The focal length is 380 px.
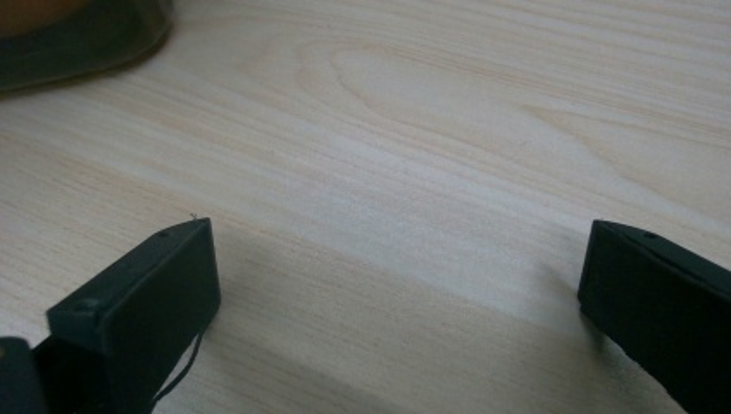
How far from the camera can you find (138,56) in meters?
0.139

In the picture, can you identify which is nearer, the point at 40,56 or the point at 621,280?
the point at 621,280

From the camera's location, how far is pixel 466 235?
10.6 cm

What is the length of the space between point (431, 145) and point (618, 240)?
61 millimetres

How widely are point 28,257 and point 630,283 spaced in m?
0.148

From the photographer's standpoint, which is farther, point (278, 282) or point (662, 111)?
point (662, 111)

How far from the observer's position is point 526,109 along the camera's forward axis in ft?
0.415

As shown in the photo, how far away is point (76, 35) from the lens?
13.8cm

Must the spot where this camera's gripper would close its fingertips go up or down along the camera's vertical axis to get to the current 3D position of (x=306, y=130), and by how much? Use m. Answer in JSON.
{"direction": "up", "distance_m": 0.032}

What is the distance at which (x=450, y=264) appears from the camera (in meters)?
0.102

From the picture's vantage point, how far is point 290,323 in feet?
0.311

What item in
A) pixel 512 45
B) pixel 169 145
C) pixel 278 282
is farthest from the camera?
pixel 512 45

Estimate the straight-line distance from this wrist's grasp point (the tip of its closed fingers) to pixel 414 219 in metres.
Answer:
0.008

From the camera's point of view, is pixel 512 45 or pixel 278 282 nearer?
pixel 278 282

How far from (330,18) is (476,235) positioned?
0.103 m

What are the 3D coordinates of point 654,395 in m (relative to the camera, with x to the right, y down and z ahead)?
(0.068, 0.044, 0.087)

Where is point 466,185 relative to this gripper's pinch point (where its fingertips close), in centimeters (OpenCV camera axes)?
(2.2, -1.3, 0.1)

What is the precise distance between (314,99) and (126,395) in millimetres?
99

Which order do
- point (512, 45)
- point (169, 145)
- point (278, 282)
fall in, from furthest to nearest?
point (512, 45)
point (169, 145)
point (278, 282)

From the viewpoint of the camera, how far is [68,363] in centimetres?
5.2

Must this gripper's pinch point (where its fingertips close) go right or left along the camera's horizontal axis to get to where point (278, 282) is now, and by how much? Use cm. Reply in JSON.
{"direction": "left", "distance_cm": 3.2}

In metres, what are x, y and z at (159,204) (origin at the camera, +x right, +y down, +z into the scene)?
(-0.061, -0.001, 0.111)

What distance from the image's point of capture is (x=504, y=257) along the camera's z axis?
0.103 m

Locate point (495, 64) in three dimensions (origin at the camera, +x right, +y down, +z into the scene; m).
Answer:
(0.048, -0.052, 0.136)

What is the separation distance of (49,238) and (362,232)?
8.9cm

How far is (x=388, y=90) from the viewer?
0.428 feet

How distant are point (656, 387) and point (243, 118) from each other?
136 mm
